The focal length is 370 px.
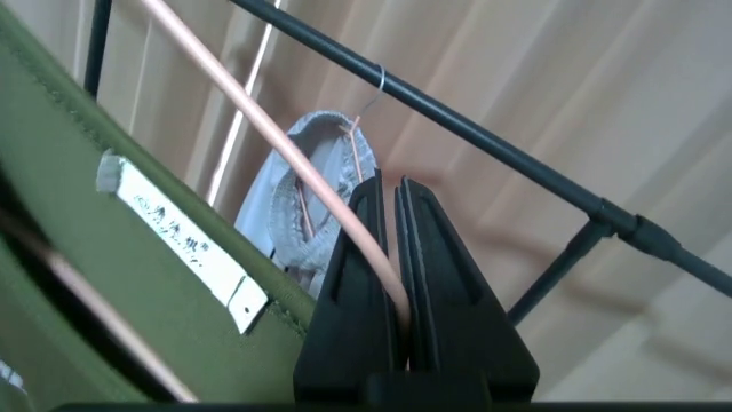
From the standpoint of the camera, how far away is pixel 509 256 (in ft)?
2.348

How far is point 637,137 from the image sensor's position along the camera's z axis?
57.0 centimetres

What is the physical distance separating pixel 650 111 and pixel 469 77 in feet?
0.886

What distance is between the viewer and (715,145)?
1.786 ft

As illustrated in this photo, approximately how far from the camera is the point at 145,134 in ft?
2.756

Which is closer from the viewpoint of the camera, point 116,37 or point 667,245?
point 667,245

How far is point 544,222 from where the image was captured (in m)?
0.664

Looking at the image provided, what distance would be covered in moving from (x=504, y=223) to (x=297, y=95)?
0.461 meters

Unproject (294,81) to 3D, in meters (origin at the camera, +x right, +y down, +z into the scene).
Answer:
(-0.132, -0.237, 0.702)

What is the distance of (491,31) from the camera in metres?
0.572

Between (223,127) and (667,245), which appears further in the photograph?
(223,127)

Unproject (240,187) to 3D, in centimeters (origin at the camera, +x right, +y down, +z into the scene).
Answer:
(-26.1, -4.4, 79.0)

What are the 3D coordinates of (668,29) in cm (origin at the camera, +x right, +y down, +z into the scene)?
(42.1, -24.9, 51.5)

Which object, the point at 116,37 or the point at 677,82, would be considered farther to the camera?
the point at 116,37

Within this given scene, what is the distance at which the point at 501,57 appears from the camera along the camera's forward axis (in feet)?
1.870

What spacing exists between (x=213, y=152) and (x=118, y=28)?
1.064ft

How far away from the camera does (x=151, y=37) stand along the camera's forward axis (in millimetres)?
722

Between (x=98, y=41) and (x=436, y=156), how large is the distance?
1.911 ft

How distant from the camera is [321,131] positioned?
1.809 feet

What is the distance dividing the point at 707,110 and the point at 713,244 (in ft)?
0.694

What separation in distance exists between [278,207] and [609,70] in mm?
532
